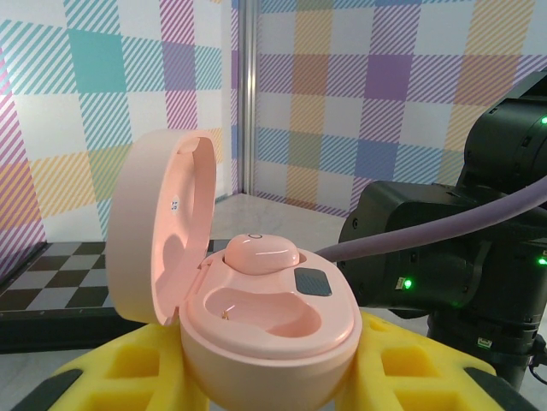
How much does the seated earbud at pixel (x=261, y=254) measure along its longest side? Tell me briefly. 2.1 cm, roughly.
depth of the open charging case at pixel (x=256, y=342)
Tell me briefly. Estimated at 5.8 cm.
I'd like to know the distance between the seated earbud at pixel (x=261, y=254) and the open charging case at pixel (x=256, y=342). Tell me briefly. Just about 3.2 cm.
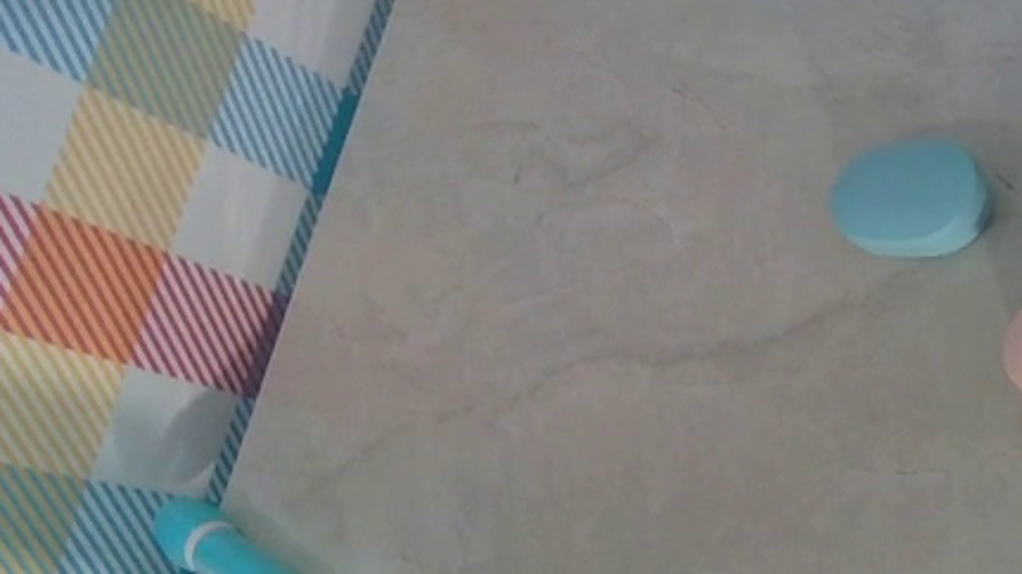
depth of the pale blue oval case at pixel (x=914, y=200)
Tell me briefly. Estimated at 34.5 cm.
